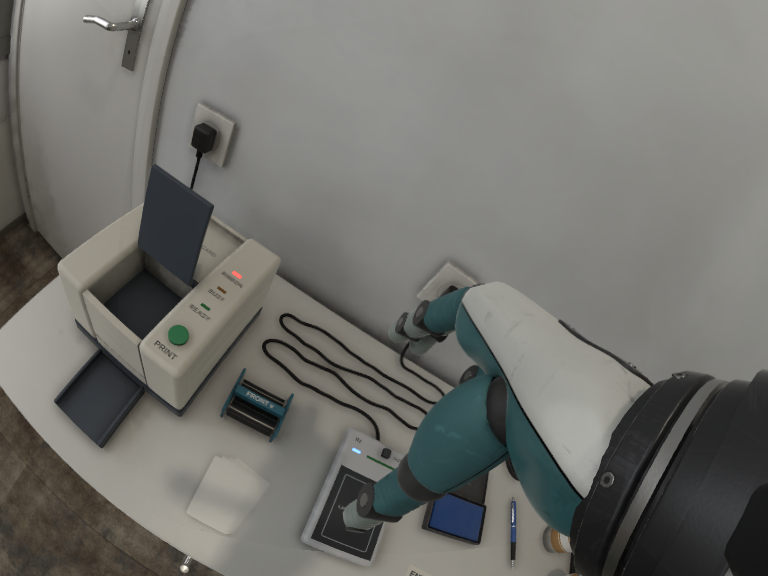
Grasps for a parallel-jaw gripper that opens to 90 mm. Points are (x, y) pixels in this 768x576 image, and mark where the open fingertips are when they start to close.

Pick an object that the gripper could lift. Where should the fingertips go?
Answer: [[246, 434], [268, 388]]

